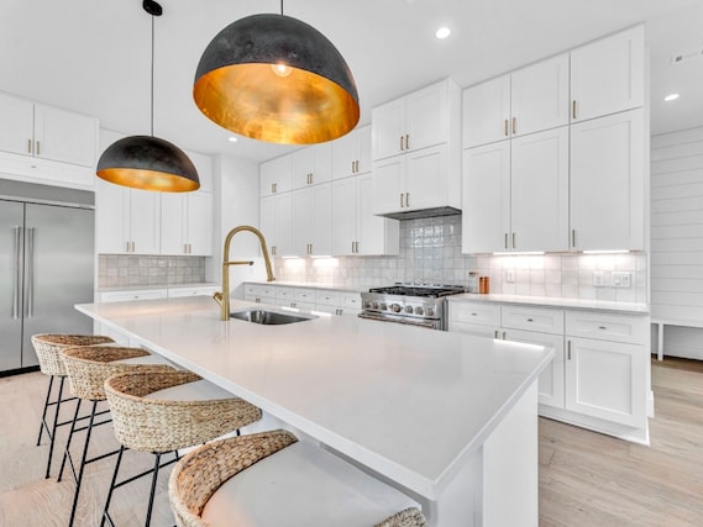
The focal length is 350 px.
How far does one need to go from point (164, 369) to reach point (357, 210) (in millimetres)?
2922

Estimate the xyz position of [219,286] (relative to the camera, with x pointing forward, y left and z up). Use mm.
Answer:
(4862, 1802, -321)

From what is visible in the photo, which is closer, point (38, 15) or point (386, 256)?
point (38, 15)

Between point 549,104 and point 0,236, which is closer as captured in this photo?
point 549,104

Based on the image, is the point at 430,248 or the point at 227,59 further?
the point at 430,248

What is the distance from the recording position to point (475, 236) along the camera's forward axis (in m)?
3.19

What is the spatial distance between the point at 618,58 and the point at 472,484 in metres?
2.96

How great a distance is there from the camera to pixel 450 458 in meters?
0.60

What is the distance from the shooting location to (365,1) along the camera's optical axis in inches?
86.8

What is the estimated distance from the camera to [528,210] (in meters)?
2.88

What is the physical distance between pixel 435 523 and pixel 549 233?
252cm

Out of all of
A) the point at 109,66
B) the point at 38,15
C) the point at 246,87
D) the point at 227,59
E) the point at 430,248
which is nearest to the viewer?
the point at 227,59

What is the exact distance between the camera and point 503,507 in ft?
3.40

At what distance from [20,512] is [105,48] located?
9.75 feet

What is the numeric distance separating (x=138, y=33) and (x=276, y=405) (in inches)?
114

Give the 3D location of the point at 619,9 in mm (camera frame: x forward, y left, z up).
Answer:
(2237, -1707, 1619)

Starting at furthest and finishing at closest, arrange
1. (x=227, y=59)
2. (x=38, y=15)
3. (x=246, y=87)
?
1. (x=38, y=15)
2. (x=246, y=87)
3. (x=227, y=59)

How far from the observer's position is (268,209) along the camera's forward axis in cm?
535

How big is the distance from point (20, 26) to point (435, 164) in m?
3.21

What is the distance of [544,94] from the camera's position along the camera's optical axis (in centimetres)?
278

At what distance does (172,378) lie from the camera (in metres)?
1.48

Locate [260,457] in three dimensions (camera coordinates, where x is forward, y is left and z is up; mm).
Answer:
(952, 244, -520)

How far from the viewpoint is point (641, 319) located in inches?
87.6
